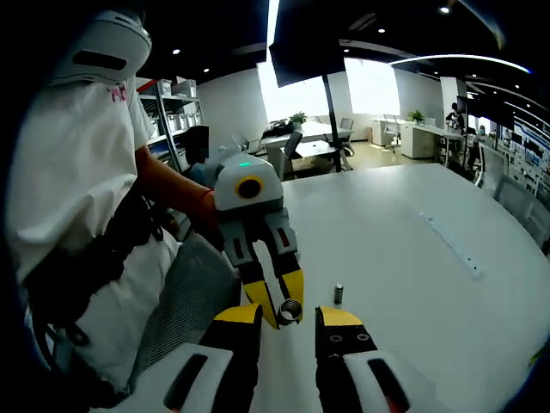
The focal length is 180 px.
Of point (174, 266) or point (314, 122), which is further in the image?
point (314, 122)

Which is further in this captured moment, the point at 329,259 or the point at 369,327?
the point at 329,259

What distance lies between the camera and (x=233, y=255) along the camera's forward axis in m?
0.178

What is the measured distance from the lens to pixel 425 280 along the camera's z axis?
300mm

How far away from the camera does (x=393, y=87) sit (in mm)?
3127

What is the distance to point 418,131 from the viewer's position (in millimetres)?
2610

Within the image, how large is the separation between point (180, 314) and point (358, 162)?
343.3 cm

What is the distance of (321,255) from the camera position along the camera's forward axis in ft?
1.432

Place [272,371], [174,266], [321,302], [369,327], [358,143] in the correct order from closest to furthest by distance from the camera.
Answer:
1. [272,371]
2. [369,327]
3. [174,266]
4. [321,302]
5. [358,143]

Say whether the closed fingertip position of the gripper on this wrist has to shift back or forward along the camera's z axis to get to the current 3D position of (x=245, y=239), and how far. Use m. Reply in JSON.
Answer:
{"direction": "forward", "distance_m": 0.065}

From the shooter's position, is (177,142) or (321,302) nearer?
(321,302)

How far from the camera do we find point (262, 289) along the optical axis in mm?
156

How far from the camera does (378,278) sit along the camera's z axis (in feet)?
1.132

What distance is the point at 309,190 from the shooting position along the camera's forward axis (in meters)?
0.734

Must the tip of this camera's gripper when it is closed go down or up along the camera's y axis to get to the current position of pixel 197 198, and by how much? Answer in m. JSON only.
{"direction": "up", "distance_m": 0.098}

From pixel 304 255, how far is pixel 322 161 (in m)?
2.573

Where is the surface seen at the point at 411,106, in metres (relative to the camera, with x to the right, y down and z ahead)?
(3.487, -3.099, 3.310)

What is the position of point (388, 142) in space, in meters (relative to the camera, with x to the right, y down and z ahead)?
(2.616, -1.921, 3.666)

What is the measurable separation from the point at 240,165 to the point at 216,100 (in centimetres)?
451.3

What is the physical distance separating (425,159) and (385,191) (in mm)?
3768

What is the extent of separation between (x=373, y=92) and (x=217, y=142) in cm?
410.8

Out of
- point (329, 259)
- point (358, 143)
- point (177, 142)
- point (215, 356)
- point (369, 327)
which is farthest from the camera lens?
point (358, 143)

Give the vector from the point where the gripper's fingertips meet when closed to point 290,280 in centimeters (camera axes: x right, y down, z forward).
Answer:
(0.3, -0.5, 3.9)

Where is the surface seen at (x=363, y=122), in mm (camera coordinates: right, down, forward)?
(2058, -2479, 3833)

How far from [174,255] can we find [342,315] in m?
0.316

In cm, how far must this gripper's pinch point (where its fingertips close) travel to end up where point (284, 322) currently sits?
3.1

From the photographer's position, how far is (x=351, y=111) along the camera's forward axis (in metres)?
3.682
